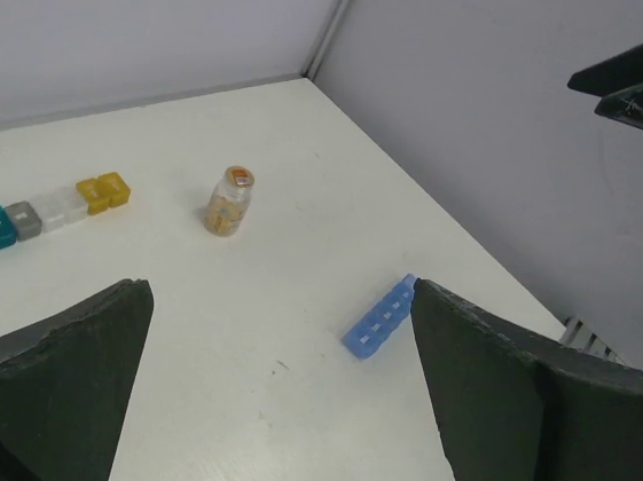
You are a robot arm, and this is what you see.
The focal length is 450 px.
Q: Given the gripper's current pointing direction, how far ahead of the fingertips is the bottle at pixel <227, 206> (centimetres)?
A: 31.3
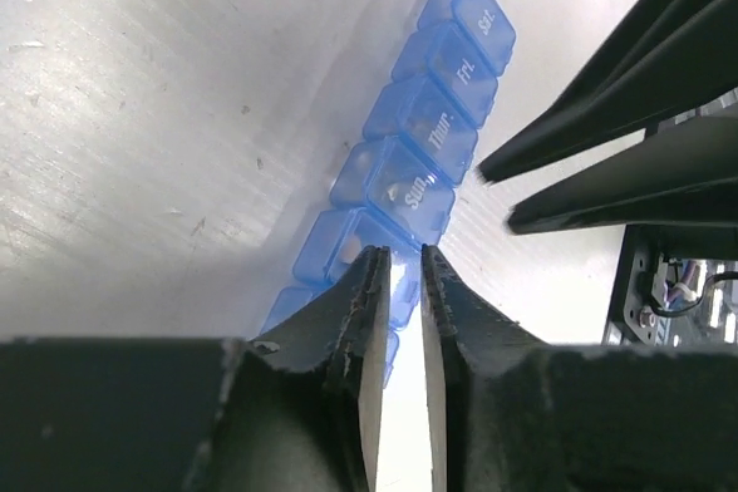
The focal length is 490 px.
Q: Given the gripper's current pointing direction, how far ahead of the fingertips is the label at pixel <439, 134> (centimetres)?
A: 5.0
